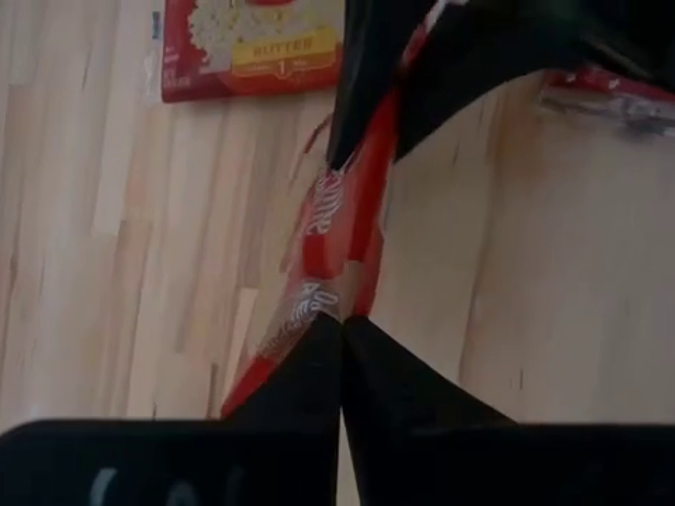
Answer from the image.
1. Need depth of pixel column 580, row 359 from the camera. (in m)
approximately 0.238 m
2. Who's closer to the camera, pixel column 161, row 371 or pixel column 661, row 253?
pixel column 661, row 253
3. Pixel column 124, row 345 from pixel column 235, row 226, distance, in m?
approximately 0.112 m
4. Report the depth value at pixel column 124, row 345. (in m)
approximately 0.294 m
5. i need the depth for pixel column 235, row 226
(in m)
approximately 0.279 m
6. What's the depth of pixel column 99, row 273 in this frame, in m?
approximately 0.299 m
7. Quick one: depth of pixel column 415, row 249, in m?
approximately 0.256 m
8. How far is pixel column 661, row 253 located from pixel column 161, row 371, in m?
approximately 0.288 m
